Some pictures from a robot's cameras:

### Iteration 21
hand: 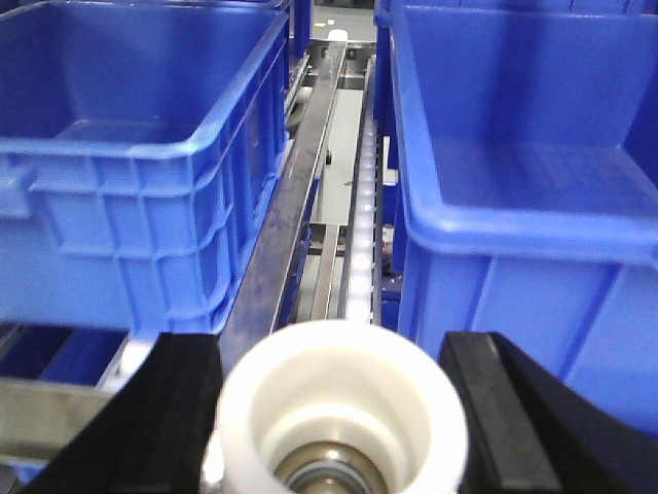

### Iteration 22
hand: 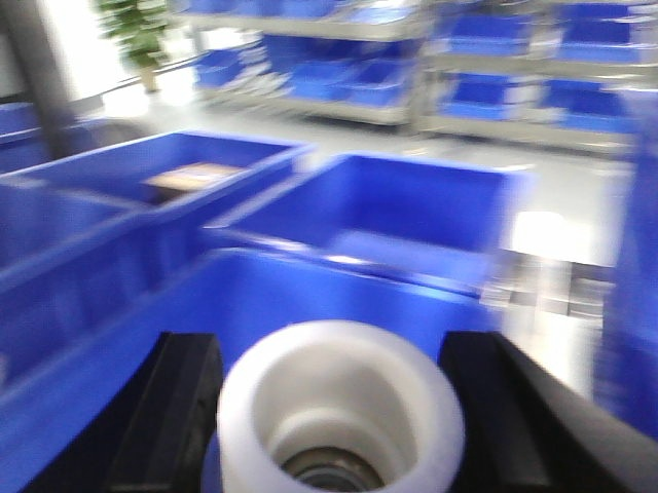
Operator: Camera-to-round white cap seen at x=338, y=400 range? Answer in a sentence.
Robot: The round white cap seen at x=338, y=400 has a depth from the camera of 113 mm.
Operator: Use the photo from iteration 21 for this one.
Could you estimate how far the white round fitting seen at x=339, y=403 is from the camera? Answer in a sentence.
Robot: The z-distance from the camera to the white round fitting seen at x=339, y=403 is 110 mm.
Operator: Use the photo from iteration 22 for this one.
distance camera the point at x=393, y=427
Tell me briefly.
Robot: The camera depth at the point at x=393, y=427 is 109 mm.
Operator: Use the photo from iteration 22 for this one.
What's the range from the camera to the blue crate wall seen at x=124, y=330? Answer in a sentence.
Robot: The depth of the blue crate wall seen at x=124, y=330 is 436 mm.
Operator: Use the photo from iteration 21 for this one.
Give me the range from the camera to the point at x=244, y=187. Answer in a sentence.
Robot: Relative to the camera, the point at x=244, y=187 sits at a depth of 451 mm.
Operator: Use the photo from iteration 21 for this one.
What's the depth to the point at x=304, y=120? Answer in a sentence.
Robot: Measured from the camera, the point at x=304, y=120 is 719 mm away.
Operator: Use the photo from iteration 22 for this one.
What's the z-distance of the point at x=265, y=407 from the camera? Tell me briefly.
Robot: The point at x=265, y=407 is at a depth of 104 mm.
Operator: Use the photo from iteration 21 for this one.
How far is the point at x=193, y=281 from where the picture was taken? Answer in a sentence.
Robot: The z-distance from the camera to the point at x=193, y=281 is 375 mm.
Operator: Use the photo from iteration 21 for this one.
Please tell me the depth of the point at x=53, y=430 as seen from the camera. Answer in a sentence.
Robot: The point at x=53, y=430 has a depth from the camera of 365 mm.
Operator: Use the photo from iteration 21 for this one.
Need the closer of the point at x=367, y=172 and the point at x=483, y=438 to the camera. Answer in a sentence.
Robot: From the camera's viewpoint, the closer of the point at x=367, y=172 and the point at x=483, y=438 is the point at x=483, y=438.
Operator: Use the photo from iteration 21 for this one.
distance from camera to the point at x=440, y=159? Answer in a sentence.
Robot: The distance between the lens and the point at x=440, y=159 is 652 mm.
